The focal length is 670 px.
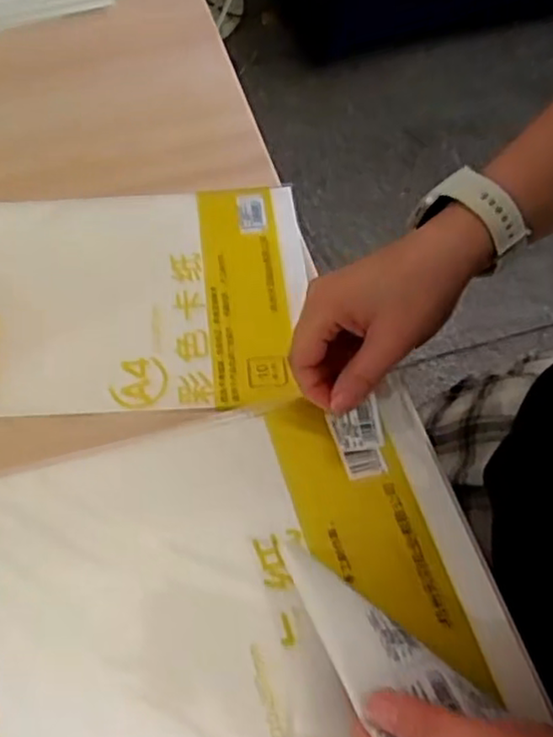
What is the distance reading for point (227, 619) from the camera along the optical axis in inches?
14.68

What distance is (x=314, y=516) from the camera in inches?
15.62

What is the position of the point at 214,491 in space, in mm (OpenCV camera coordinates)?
(-41, 69, 396)

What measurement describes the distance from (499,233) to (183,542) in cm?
23.9

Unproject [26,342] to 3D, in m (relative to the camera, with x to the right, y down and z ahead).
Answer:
(-0.207, -0.022, 0.517)

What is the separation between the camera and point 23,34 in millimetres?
653

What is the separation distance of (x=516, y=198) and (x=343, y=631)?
23.8 cm

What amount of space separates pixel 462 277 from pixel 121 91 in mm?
446

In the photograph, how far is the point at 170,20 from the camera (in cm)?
70.3

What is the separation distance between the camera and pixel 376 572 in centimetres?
38.8

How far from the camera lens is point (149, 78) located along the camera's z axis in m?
0.667

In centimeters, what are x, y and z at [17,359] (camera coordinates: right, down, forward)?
(-21.2, -0.8, 51.1)

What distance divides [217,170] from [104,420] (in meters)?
0.265

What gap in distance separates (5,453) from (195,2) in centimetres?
53.5

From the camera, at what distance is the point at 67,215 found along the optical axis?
571 mm

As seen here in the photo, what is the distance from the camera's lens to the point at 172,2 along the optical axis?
0.710 meters

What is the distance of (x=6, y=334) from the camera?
0.519 metres

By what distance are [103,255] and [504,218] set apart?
32.6 centimetres
